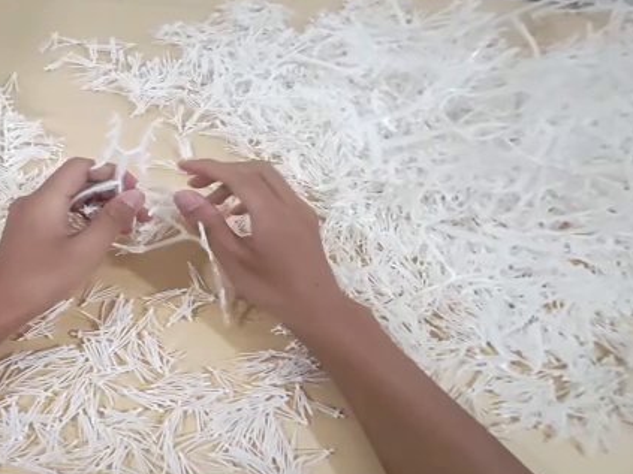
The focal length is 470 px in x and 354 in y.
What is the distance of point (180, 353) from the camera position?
11.97 inches

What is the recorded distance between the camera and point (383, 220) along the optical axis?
1.355 feet

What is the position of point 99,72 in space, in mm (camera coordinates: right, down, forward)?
(-178, -191, 385)

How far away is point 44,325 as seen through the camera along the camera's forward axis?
10.75 inches

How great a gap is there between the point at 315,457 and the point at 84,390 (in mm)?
156

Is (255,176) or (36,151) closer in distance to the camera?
(255,176)

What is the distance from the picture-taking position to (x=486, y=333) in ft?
1.33

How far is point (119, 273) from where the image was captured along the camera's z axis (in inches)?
12.22

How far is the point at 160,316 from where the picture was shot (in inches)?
12.20

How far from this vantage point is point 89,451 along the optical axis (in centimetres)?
24.9

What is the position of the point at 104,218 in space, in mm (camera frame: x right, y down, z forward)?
(-114, -16, 249)

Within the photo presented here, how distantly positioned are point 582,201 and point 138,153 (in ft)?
1.10

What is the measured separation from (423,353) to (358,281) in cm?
7.8

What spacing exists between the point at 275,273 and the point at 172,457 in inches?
6.39

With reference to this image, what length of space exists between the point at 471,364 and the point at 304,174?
21.7 centimetres

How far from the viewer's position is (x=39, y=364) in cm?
25.9

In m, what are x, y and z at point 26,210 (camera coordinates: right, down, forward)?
(-0.146, -0.021, 0.218)

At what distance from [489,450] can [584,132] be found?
303 mm

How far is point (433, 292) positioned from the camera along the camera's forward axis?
0.40 metres
